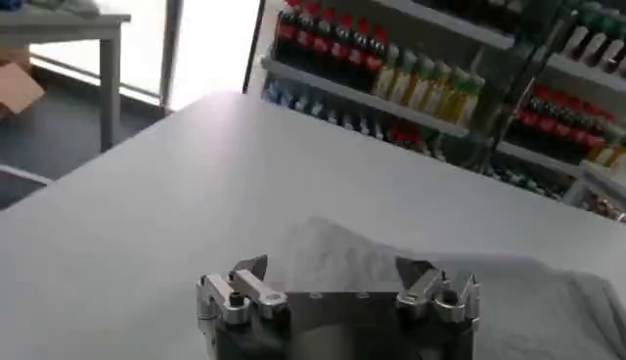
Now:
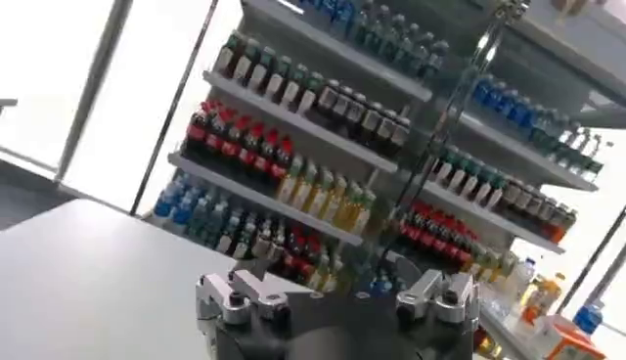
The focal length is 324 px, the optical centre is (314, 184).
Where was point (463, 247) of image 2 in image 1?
[592, 130]
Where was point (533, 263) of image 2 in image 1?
out of view
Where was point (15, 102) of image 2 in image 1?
[129, 17]
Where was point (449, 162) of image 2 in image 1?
[584, 26]
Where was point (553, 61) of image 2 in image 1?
out of view
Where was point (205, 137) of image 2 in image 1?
[296, 35]
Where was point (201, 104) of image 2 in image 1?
[286, 0]
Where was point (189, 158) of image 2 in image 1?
[281, 61]
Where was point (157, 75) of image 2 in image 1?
out of view
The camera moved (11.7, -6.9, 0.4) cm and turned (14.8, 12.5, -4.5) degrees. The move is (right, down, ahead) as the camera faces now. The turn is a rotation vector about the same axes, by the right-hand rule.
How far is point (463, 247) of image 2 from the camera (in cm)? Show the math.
In image 1: (592, 130)
Lens distortion: small
Corrected for the turn = (592, 130) rotated by (-14.8, -12.5, 4.5) degrees = (487, 233)
Parallax in x = 487 − 463 = 24 px
Pixels from centre = 487 − 314 = 173 px
Depth = (focal length × move right − pixels from centre × move ahead) ÷ parallax = (324 × 11.7 − 173 × 0.4) ÷ 24 = (3790.8 − 69.2) ÷ 24 = 3721.6 ÷ 24 = 155.1 cm
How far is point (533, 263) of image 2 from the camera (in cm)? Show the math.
In image 1: out of view, so can't triangulate
Estimated depth ≈ 111.7 cm
